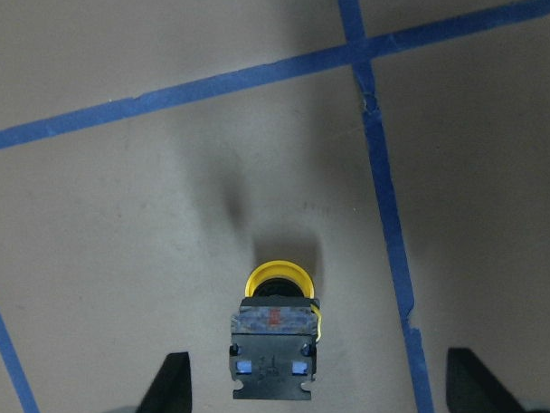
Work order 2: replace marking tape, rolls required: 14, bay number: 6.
<question>Checking: how far is the spot at pixel (14, 108) from my camera right now? Roughly is fine. Reply in plain English.</question>
<answer>About 9 inches.</answer>
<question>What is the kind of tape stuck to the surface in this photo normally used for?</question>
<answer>Masking or marking out areas</answer>
<question>what is distance of the spot at pixel (269, 406) to the camera
Roughly is fine. Reply in plain English.</question>
<answer>Close to 10 inches.</answer>
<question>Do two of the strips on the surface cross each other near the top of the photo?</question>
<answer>Yes, they cross.</answer>
<question>how far away is the point @ (273, 330) from the camera in this shot
Roughly is fine. Reply in plain English.</question>
<answer>The point @ (273, 330) sits about 7 inches away.</answer>
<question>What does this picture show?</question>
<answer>A black device with a round yellow-rimmed part sits on a grey surface marked with strips of blue tape, with dark gripper fingers at the bottom edge.</answer>
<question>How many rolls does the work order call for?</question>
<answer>The work order calls for 14 rolls.</answer>
